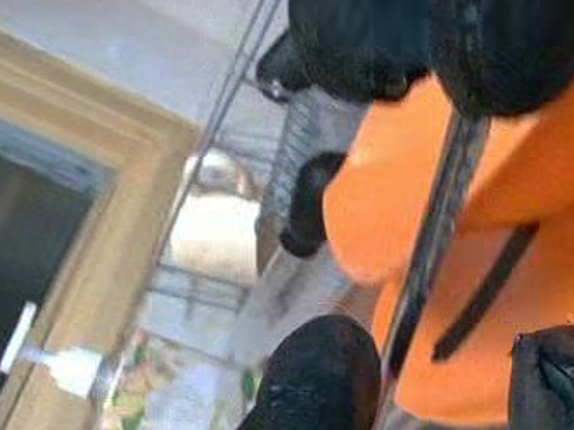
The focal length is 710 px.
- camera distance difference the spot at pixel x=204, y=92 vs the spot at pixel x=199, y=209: 10.8 inches
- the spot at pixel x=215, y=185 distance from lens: 22.3 inches
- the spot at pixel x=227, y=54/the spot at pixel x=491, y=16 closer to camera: the spot at pixel x=491, y=16
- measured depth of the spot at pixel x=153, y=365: 17.4 inches
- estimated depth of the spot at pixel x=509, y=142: 6.7 inches
